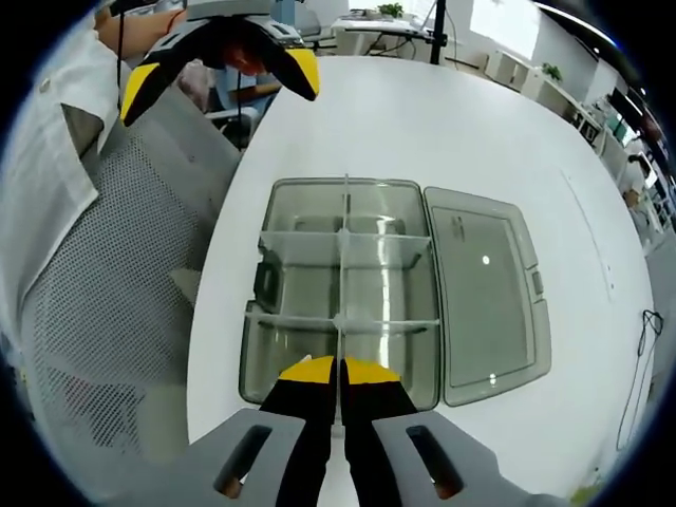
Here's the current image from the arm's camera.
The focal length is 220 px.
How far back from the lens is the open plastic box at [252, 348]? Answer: 12.2 centimetres
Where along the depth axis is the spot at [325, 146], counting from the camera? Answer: 25.6 centimetres
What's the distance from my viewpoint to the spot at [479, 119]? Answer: 29.8 centimetres
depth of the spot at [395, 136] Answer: 26.2 centimetres
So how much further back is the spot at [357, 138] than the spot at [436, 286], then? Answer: 12.9 centimetres
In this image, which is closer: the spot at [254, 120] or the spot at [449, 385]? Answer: the spot at [449, 385]
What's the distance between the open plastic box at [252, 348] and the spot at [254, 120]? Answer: 82.4 centimetres
